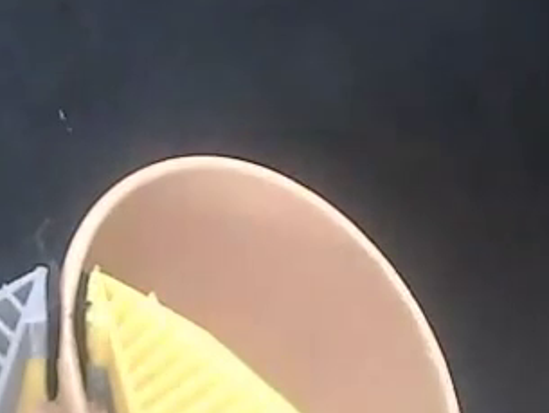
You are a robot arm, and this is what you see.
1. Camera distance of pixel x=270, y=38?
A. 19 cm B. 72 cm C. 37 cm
A
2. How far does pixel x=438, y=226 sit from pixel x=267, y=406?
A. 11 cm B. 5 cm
A
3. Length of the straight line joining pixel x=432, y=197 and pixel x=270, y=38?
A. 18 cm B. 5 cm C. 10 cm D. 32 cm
B
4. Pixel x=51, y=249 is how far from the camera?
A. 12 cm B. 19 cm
B
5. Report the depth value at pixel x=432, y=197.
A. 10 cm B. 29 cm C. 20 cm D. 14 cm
C
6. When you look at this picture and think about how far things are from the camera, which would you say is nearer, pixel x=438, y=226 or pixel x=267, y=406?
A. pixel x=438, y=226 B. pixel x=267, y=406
B
